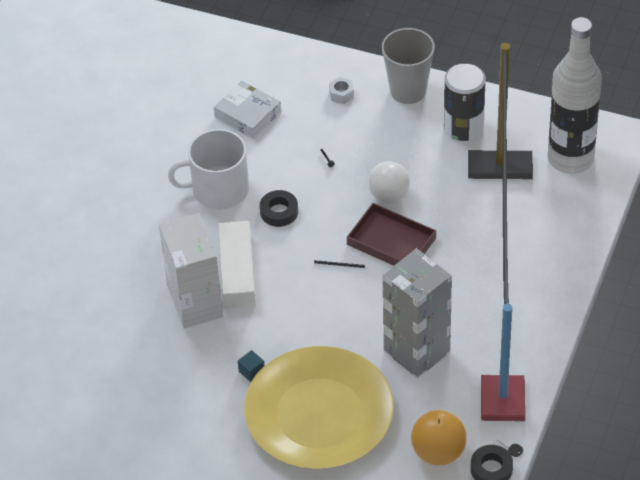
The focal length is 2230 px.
To grasp the mug at (x=216, y=169), what opening width is needed?
a. 0.1m
b. 0.2m
-> a. 0.1m
